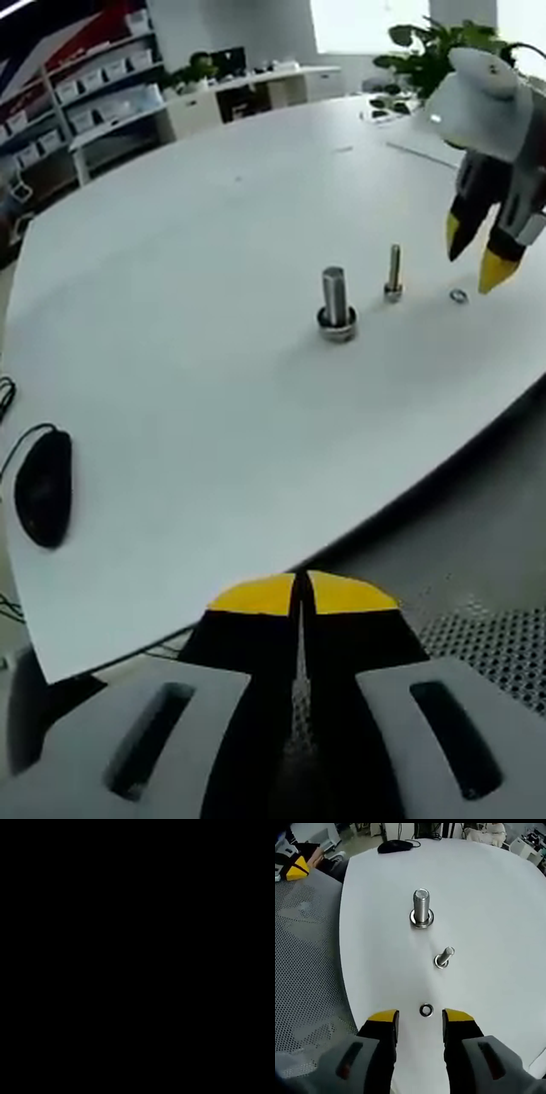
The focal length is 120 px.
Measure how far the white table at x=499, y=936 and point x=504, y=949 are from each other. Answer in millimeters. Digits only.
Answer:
27
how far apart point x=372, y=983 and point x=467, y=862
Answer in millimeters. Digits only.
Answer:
384
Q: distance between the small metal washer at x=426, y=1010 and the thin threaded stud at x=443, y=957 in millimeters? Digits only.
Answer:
78
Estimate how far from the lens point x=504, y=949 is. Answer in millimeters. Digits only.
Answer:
165
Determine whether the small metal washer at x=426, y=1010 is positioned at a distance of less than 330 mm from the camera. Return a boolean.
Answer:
true
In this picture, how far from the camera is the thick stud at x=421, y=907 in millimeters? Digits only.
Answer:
137
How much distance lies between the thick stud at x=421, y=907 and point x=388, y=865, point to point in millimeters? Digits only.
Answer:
219
